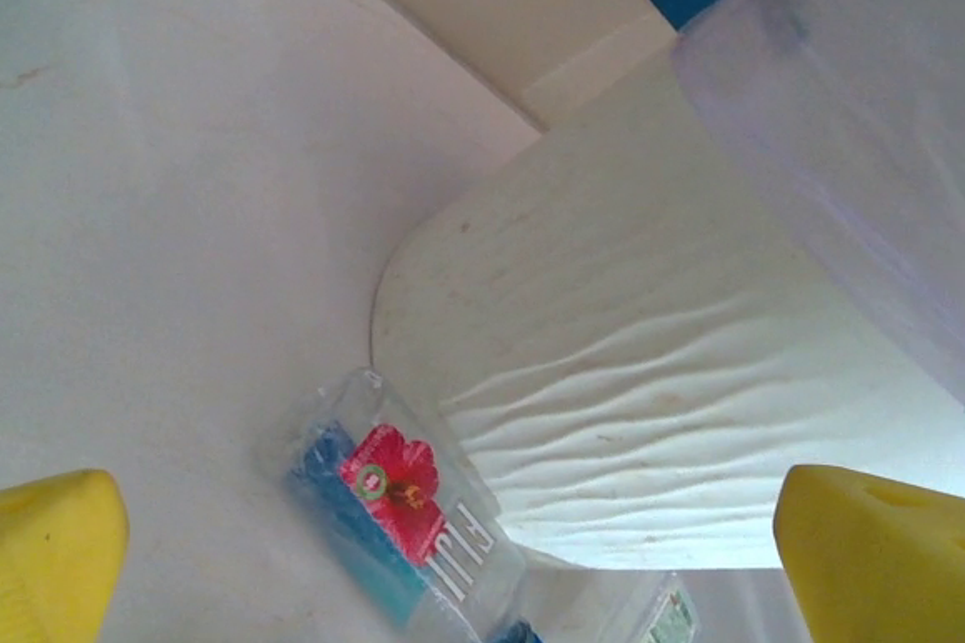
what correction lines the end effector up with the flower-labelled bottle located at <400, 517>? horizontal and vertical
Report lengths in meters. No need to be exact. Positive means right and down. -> [-0.02, +0.13]
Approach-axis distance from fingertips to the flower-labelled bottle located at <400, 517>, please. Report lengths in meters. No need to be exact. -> 0.11
